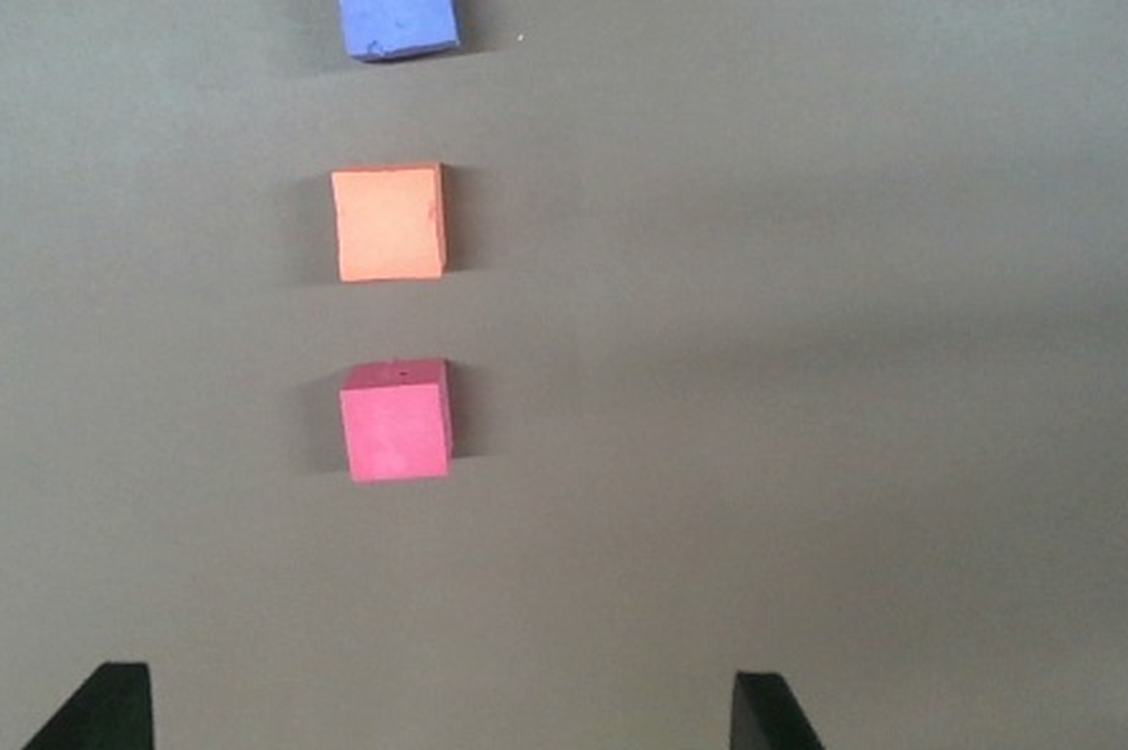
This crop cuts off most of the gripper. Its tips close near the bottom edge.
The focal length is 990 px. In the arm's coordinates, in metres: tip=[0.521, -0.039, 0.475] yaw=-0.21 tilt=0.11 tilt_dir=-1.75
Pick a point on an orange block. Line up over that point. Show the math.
Orange block: at (391, 221)
Spot straight below the gripper: (486, 303)
Error right in the image: about -0.052 m
Error up in the image: about 0.057 m
Image right, in the arm's axes = (cos(yaw), sin(yaw)) = (cos(-0.21), sin(-0.21)) = (0.978, -0.208)
Image up, in the arm's axes = (-sin(yaw), cos(yaw)) = (0.208, 0.978)
Move = error right * image right + error up * image up = -0.052 * (0.978, -0.208) + 0.057 * (0.208, 0.978) = (-0.039, 0.067) m
New position = tip + move = (0.521, -0.039) + (-0.039, 0.067) = (0.482, 0.028) m
Distance to move = sqrt((-0.039)^2 + 0.067^2) = 0.078 m
Lined up already (within 0.02 m)? 0.078 >= 0.02, so no
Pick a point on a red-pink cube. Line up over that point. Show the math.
Red-pink cube: at (396, 421)
Spot straight below the gripper: (486, 303)
Error right in the image: about -0.054 m
Error up in the image: about -0.063 m
Image right, in the arm's axes = (cos(yaw), sin(yaw)) = (cos(-0.21), sin(-0.21)) = (0.978, -0.208)
Image up, in the arm's axes = (-sin(yaw), cos(yaw)) = (0.208, 0.978)
Move = error right * image right + error up * image up = -0.054 * (0.978, -0.208) + (-0.063) * (0.208, 0.978) = (-0.066, -0.050) m
New position = tip + move = (0.521, -0.039) + (-0.066, -0.050) = (0.455, -0.089) m
Distance to move = sqrt((-0.066)^2 + (-0.050)^2) = 0.083 m
Lined up already (within 0.02 m)? 0.083 >= 0.02, so no
